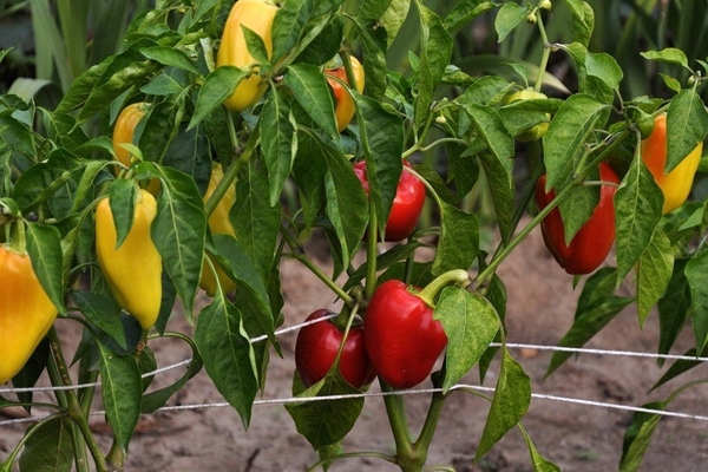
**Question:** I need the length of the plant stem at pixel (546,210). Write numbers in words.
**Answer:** nineteen centimetres

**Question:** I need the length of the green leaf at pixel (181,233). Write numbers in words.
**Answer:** eleven centimetres

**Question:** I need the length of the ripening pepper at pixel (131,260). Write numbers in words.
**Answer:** ten centimetres

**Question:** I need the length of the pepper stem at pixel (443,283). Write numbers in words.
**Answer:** five centimetres

